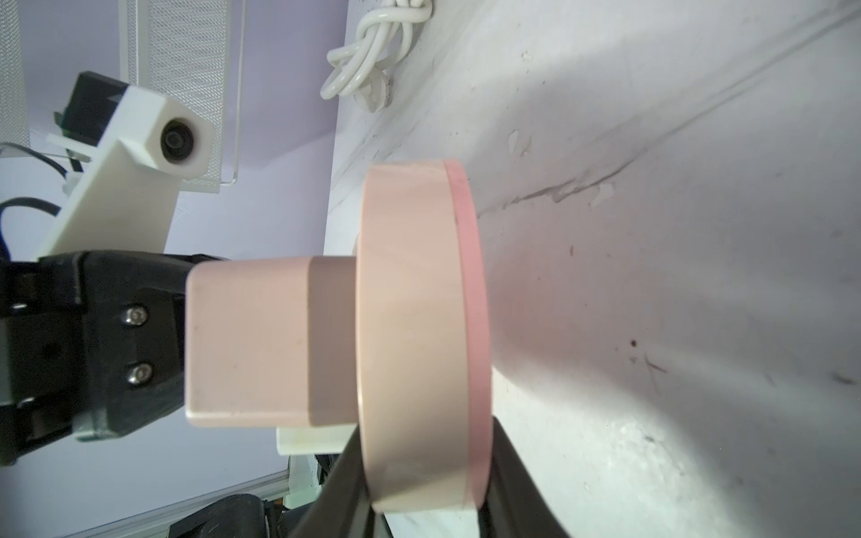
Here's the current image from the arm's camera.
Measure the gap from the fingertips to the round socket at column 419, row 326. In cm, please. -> 5 cm
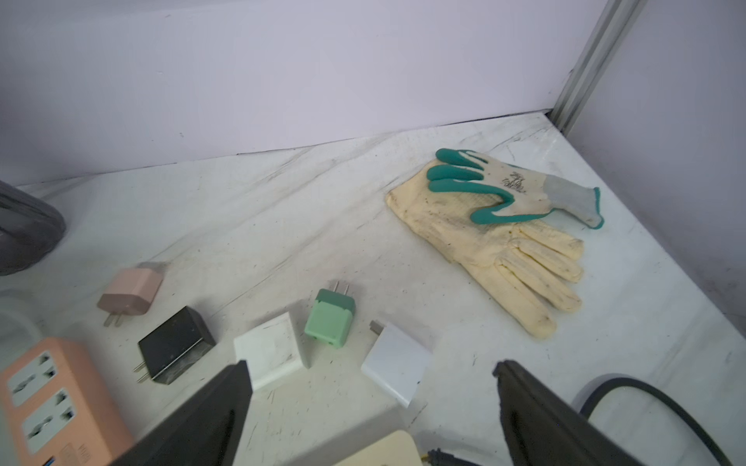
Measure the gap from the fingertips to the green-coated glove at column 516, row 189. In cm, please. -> 37 cm
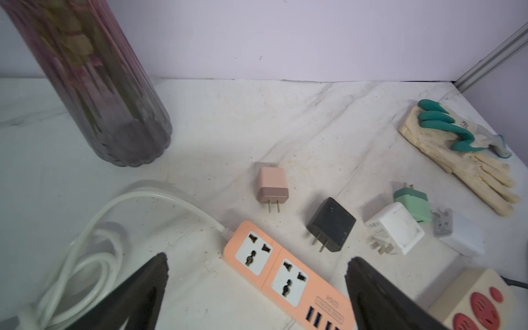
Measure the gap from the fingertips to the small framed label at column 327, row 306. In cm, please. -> 17 cm
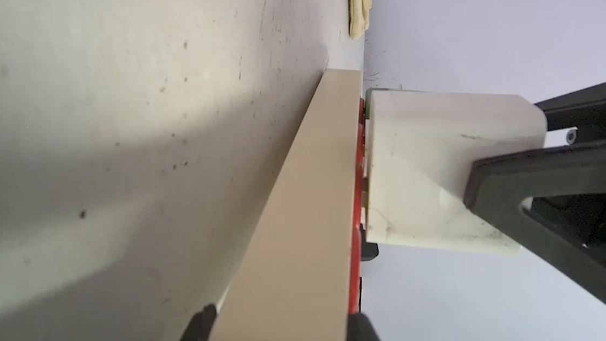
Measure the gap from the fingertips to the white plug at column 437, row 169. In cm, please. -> 9 cm
